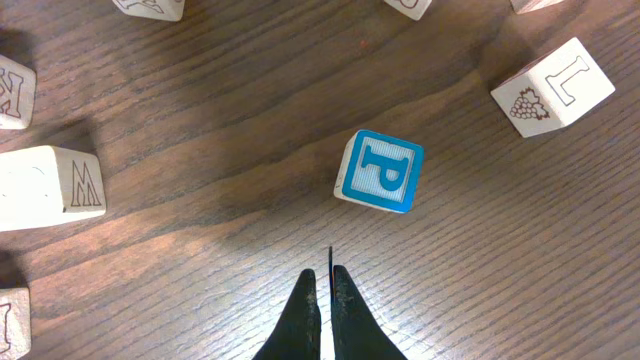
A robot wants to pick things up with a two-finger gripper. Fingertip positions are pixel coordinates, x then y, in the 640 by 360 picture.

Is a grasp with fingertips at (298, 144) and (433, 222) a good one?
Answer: Yes

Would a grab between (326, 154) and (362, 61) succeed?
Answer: No

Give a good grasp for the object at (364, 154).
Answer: [[318, 160], [422, 191]]

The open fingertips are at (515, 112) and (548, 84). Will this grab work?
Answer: No

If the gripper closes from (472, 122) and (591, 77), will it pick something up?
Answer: Yes

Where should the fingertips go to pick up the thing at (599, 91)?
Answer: [[517, 19], [543, 180]]

